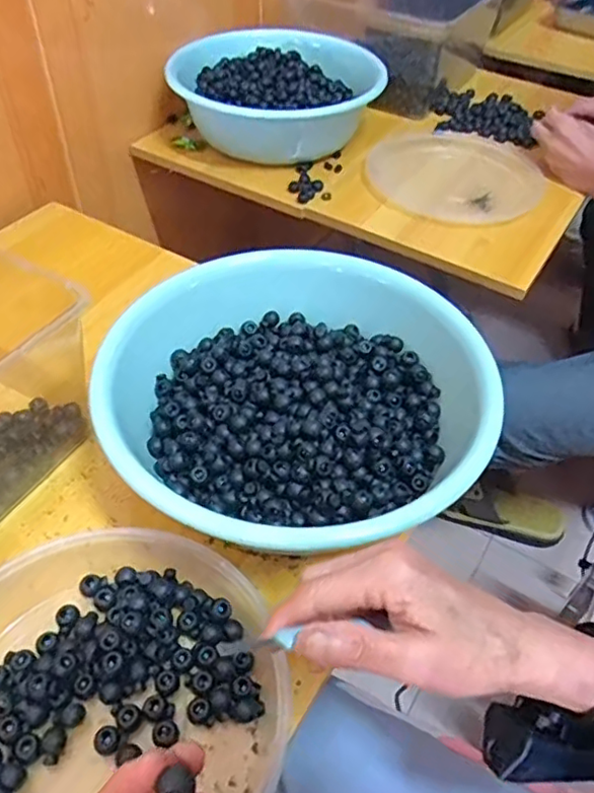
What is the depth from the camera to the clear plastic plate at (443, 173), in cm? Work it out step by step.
Edge pixels: (364, 165), (546, 187)
True span across the view ≈ 25.3 cm
Span in the image = √((546 − 364)² + (187 − 165)²) = 183 px
Focal length ≈ 630 px
Distance = focal length × true span ÷ span in the image = 630 × 25.3 ÷ 183 = 87.1 cm
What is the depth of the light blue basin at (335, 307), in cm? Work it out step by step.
Edge pixels: (87, 401), (504, 401)
True span across the view ≈ 34.8 cm
Span in the image = 504 − 87 = 417 px
Distance = focal length × true span ÷ span in the image = 630 × 34.8 ÷ 417 = 52.6 cm
